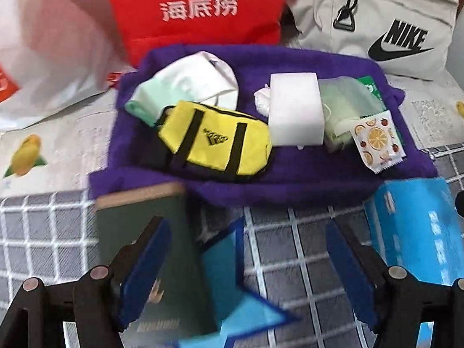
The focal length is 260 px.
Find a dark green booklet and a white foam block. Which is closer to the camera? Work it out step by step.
Dark green booklet: at (179, 260), depth ≈ 16.6 cm
White foam block: at (295, 109), depth ≈ 23.6 cm
Depths: 16.6 < 23.6
Answer: dark green booklet
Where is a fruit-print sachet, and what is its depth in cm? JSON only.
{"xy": [379, 143], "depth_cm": 26.8}
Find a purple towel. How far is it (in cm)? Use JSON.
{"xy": [295, 185], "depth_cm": 22.8}
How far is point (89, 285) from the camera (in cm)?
6.2
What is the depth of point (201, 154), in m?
0.24
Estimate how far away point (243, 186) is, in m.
0.22
